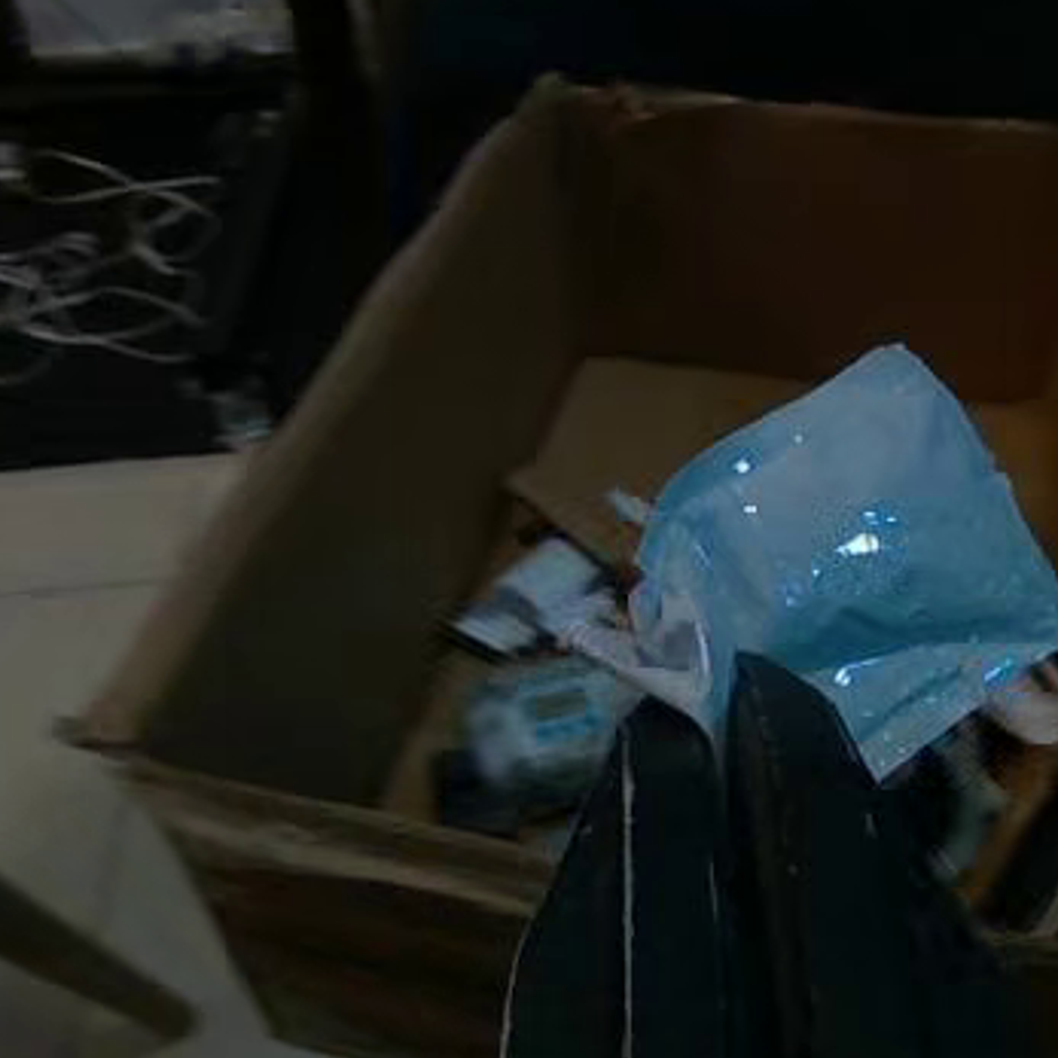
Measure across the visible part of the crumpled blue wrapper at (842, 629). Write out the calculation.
True span ~ 4.1 cm
Endpoints: (713, 444), (924, 746)
Span in the image = sqrt((924 - 713)**2 + (746 - 444)**2) = 368 px
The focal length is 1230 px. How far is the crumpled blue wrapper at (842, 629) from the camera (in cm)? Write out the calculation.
Distance = focal length * true span / span in the image = 1230 * 4.1 / 368 = 13.7 cm
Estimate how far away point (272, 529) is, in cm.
40.8
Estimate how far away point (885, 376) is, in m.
0.146
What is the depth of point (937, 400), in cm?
14.2
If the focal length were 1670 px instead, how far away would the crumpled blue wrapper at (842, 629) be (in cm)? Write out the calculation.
Distance = focal length * true span / span in the image = 1670 * 4.1 / 368 = 18.6 cm
